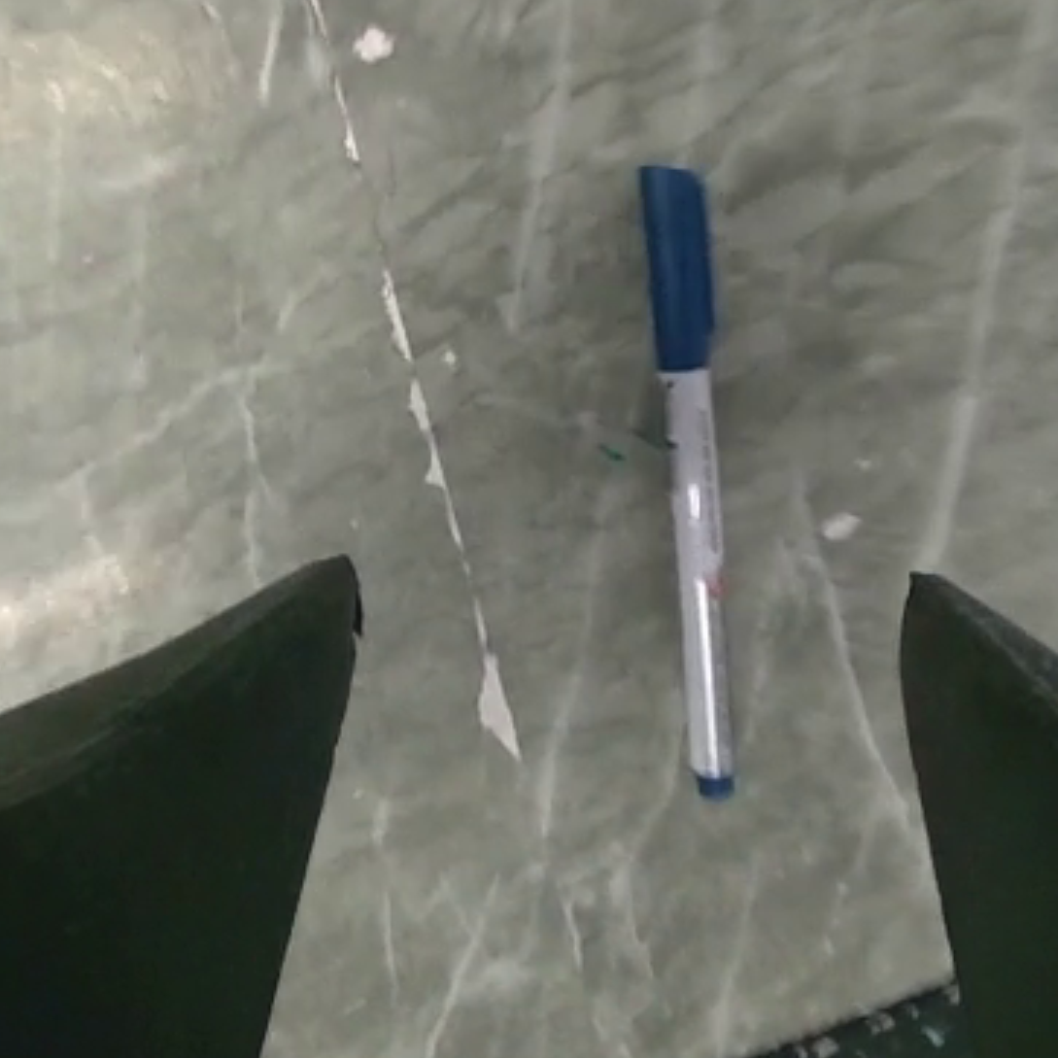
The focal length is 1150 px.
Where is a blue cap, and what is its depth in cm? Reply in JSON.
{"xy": [671, 199], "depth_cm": 23.2}
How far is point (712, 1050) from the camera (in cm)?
28.8
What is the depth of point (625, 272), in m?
0.239
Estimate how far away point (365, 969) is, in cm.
25.8
